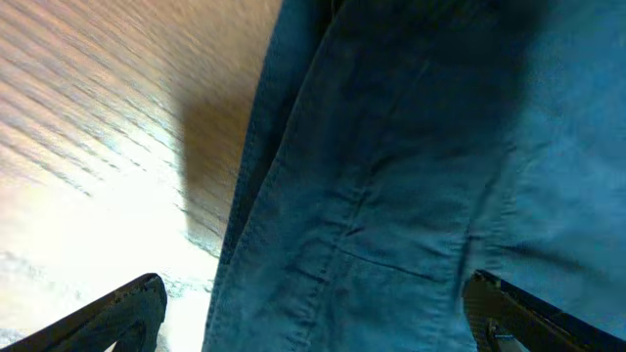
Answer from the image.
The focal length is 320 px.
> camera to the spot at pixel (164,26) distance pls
123 millimeters.
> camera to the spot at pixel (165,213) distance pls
140 millimeters.
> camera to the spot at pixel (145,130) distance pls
130 millimeters.
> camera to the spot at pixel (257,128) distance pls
140 millimeters.
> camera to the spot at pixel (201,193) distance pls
141 millimeters.
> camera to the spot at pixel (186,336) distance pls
155 millimeters.
